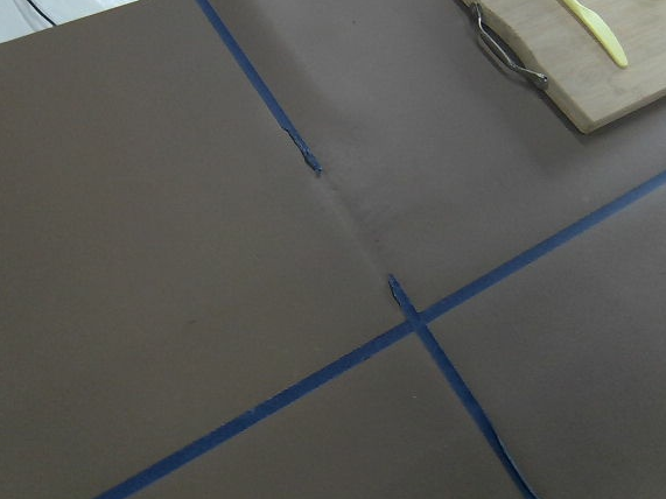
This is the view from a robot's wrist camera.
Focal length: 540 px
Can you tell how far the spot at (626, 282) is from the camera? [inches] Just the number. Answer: 17.2
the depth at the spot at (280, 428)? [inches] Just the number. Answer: 14.3
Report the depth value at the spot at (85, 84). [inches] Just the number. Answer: 18.5
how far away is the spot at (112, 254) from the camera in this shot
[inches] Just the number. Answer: 15.9
